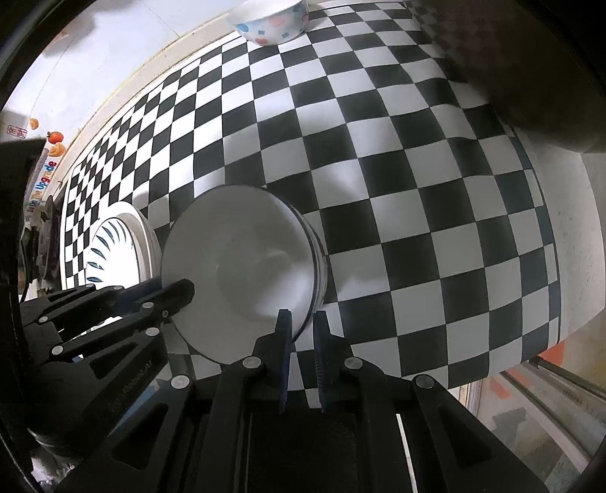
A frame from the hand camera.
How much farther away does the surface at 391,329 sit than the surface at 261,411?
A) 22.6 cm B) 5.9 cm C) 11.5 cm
C) 11.5 cm
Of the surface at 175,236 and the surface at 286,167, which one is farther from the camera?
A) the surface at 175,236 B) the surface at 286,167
B) the surface at 286,167
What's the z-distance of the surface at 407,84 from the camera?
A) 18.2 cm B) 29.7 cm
A) 18.2 cm
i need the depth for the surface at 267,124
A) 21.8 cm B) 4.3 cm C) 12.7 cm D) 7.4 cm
A) 21.8 cm
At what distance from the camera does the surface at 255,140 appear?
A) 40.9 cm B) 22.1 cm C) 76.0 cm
B) 22.1 cm
